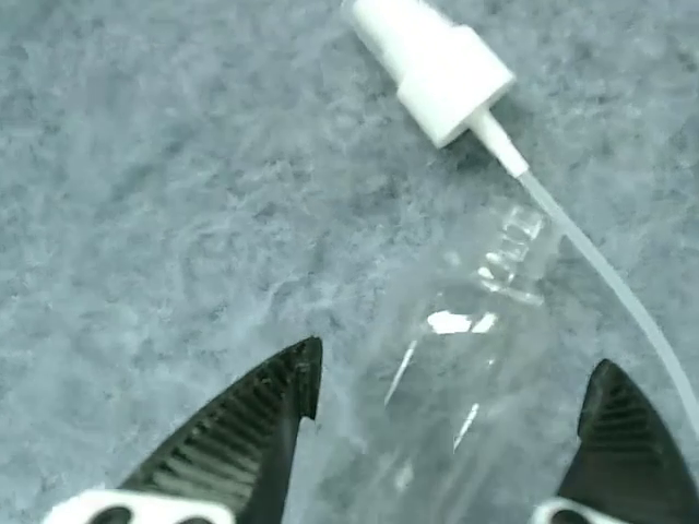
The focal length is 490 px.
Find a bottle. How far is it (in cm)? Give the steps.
Position in the image: (445, 381)
Edges: (369, 347), (527, 401)
Span in pixels = sqrt((527 - 369)^2 + (401 - 347)^2) = 167 px
Physical span ≈ 4.7 cm
Distance from the camera = focal length * physical span / span in pixels = 490 * 4.7 / 167 = 13.8 cm
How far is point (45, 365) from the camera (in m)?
0.179
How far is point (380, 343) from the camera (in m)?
0.145
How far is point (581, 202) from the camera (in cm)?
12.4
